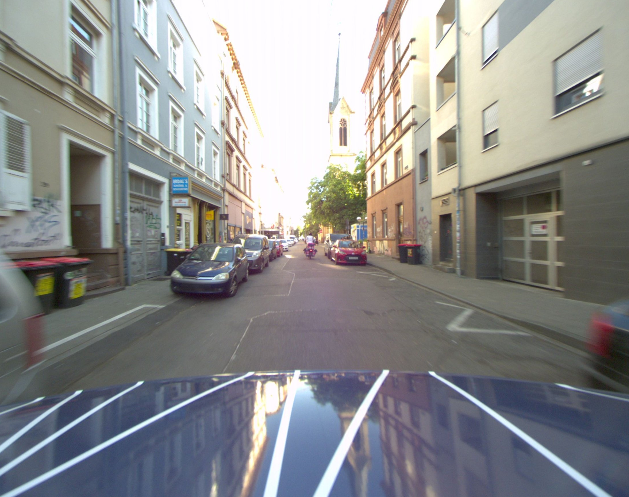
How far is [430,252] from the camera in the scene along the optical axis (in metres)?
13.2

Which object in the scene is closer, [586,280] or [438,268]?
[586,280]

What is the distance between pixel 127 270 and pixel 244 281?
3.59m

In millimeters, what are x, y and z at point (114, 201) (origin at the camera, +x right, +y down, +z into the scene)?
(-5838, -1360, 7172)

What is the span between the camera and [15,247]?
4743mm

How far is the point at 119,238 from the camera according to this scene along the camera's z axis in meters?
7.56

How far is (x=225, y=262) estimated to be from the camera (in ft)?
25.1

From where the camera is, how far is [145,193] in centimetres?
919

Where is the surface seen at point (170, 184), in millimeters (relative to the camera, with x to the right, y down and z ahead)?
(-6004, -2663, 10370)

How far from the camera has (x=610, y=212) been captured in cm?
565

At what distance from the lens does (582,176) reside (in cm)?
613

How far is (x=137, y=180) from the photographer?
28.6ft

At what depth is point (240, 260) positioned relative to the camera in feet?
27.7

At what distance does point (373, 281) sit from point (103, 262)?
28.8ft

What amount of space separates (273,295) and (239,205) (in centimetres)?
1659

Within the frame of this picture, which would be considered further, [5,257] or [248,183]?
[248,183]

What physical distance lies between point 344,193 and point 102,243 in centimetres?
3313

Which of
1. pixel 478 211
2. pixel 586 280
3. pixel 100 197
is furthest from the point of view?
pixel 478 211

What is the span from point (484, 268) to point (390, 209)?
31.4 feet

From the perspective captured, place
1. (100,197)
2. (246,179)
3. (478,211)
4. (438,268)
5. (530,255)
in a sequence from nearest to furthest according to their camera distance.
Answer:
(100,197) < (530,255) < (478,211) < (438,268) < (246,179)

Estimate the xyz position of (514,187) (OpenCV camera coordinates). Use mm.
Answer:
(5839, -1804, 8070)

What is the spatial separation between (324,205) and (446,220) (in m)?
23.3

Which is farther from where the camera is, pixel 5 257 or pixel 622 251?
pixel 622 251
